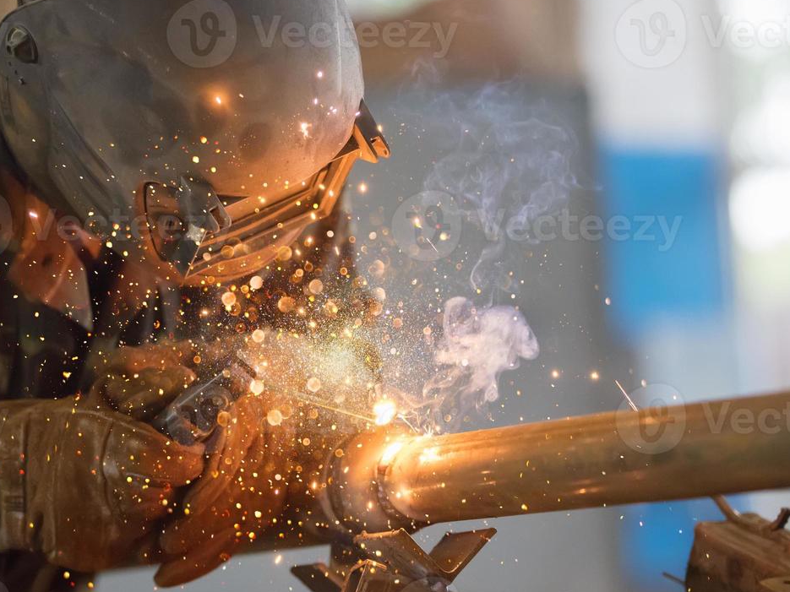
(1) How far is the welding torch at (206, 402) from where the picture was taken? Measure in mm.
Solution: About 1074 millimetres.
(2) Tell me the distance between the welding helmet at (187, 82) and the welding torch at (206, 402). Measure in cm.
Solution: I get 24 centimetres.
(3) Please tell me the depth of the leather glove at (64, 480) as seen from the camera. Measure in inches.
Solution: I'd estimate 42 inches.
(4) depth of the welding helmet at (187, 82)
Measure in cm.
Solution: The camera is 102 centimetres from the welding helmet at (187, 82).
